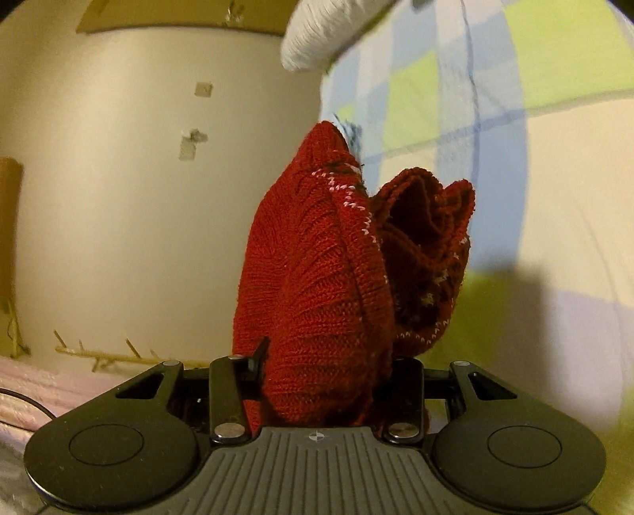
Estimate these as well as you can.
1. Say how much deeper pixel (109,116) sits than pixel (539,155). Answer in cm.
Compared with pixel (539,155), pixel (109,116) is farther from the lens by 94.9 centimeters.
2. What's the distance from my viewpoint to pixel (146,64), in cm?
The range from the camera to pixel (146,64) is 113.0 centimeters.
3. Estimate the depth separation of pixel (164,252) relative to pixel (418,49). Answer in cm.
Behind pixel (418,49), at a greater camera distance, sits pixel (164,252), by 105.2 centimeters.
